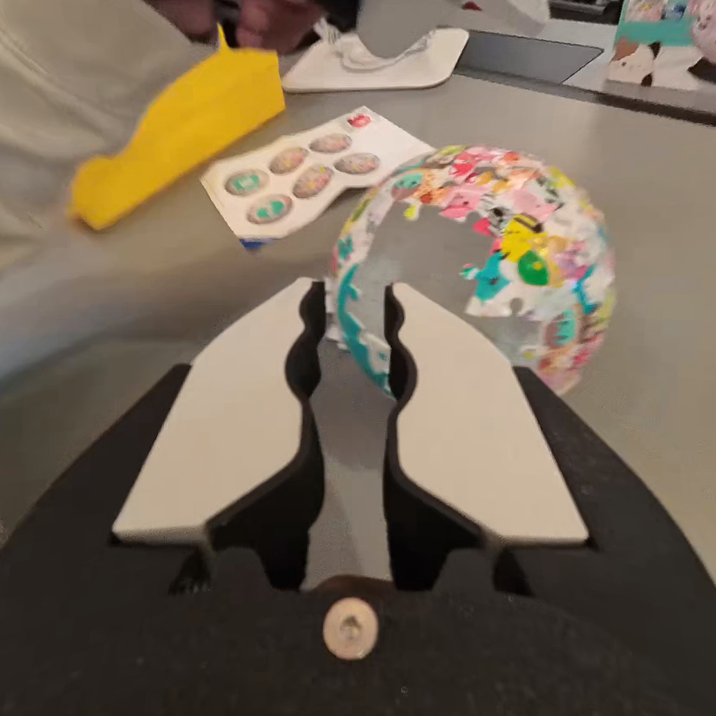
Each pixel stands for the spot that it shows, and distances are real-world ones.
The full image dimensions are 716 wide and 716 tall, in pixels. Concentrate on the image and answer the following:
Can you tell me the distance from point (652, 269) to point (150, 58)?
314mm

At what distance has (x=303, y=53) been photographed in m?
0.616

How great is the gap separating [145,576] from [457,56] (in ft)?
2.048

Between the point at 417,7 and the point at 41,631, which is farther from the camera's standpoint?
the point at 417,7

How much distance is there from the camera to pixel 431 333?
103 mm

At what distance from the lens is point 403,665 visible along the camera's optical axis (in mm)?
49

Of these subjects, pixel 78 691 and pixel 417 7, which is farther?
pixel 417 7

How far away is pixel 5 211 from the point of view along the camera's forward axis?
0.757 ft

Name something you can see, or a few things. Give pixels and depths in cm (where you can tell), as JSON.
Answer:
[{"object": "ball", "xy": [513, 230], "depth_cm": 15.4}, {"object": "white stand", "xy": [376, 59]}, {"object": "printed sheet", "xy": [314, 173], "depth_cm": 41.2}, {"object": "yellow tray", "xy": [183, 133], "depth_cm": 43.6}]

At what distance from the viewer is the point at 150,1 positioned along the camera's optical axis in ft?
0.587

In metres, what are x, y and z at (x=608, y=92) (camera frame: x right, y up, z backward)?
(0.249, 0.267, -0.417)

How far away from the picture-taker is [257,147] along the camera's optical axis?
0.475m

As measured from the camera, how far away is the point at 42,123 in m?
0.199

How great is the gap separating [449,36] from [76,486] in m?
0.682

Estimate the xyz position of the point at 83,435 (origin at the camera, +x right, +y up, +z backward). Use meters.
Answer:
(-0.179, -0.047, -0.292)

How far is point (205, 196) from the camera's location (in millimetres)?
434

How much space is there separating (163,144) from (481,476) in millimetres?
480
